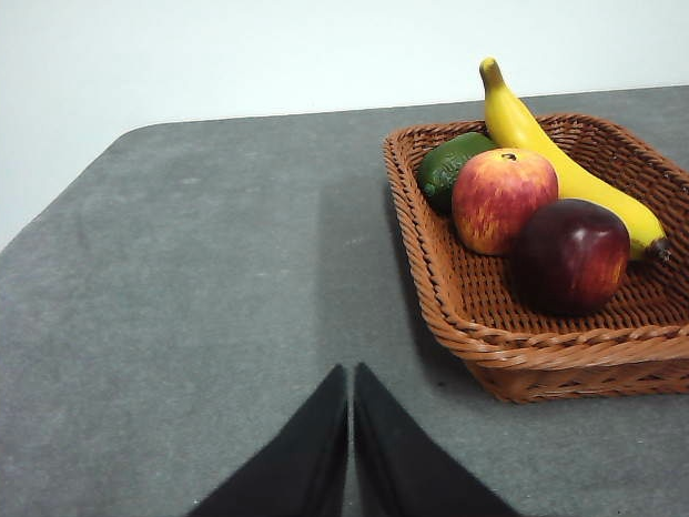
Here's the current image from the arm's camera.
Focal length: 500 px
**Given the plum at pixel x=571, y=255 and the red-orange fruit at pixel x=503, y=199, return the one closer to the camera.
A) the red-orange fruit
B) the plum**
B

**Given the surface at x=36, y=249 and the wicker basket at pixel x=565, y=324, return the one closer to the camera.
A) the wicker basket at pixel x=565, y=324
B) the surface at x=36, y=249**
A

**Given the banana at pixel x=565, y=169 and the surface at x=669, y=462, return the one closer to the camera.
A) the surface at x=669, y=462
B) the banana at pixel x=565, y=169**
A

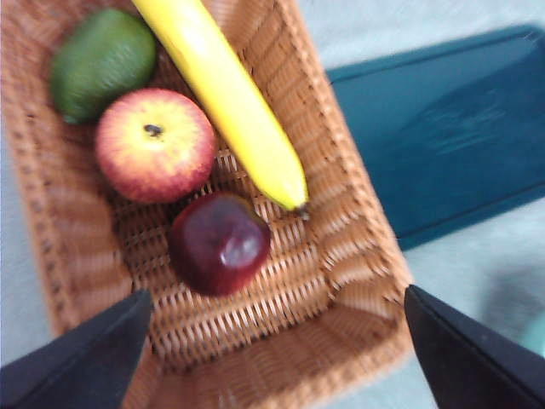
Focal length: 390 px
**Given the banana at pixel x=226, y=102 and the red-yellow peach at pixel x=155, y=145, return the one closer to the camera.
A) the banana
B) the red-yellow peach**
B

**Given the surface at x=310, y=371 and the surface at x=329, y=278, return the one closer to the camera.
A) the surface at x=310, y=371
B) the surface at x=329, y=278**
A

**Given the basket at pixel x=341, y=247 and the plum at pixel x=219, y=244, return the one closer to the camera.
A) the basket
B) the plum**
B

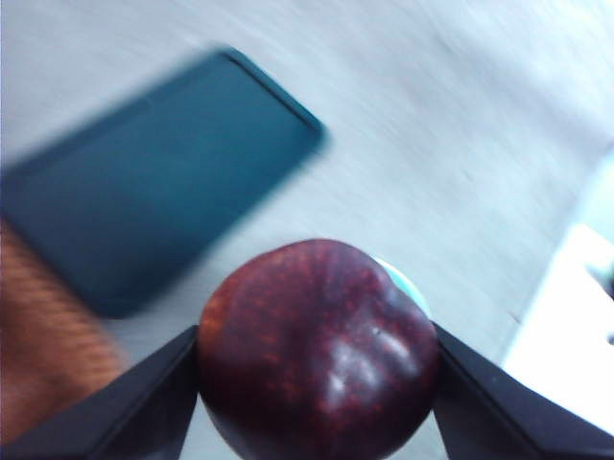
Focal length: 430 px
**Given the plum at pixel x=317, y=357 and the surface at x=54, y=376, return the one closer to the camera.
A) the plum at pixel x=317, y=357
B) the surface at x=54, y=376**
A

**Given the surface at x=307, y=366 and the surface at x=517, y=177, return the one closer to the camera.
A) the surface at x=307, y=366
B) the surface at x=517, y=177**
A

